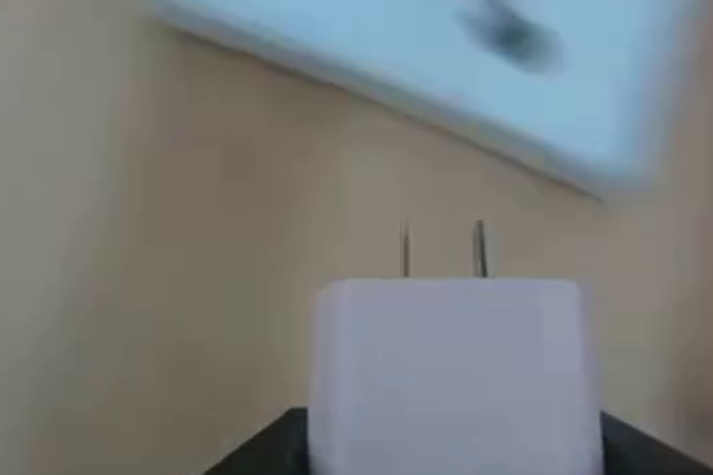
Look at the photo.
Along the tool axis, the prongs at (481,251) sits beyond the tool tip by 5.4 cm.
The straight-line distance between the gripper tips and the white card packet at (423,45) is 9.0 cm.
The gripper, to aim squarely at the prongs at (481,251), must move in the image up.
The lateral correction needed for the prongs at (481,251) is to the right.
